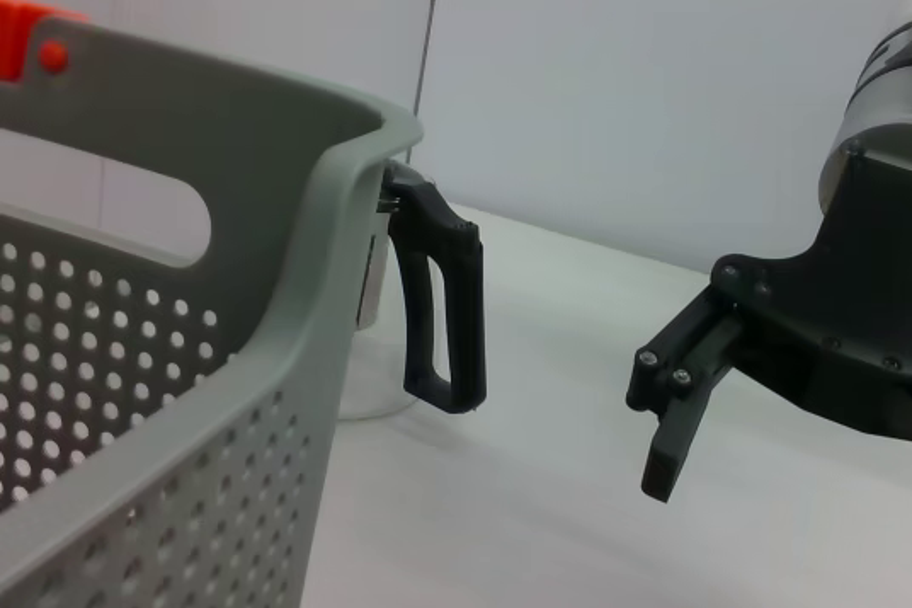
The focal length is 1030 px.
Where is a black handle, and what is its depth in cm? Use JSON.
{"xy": [426, 229], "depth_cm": 46.7}
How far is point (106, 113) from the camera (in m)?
0.303
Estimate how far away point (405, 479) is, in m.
0.465
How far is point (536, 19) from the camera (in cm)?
84.5
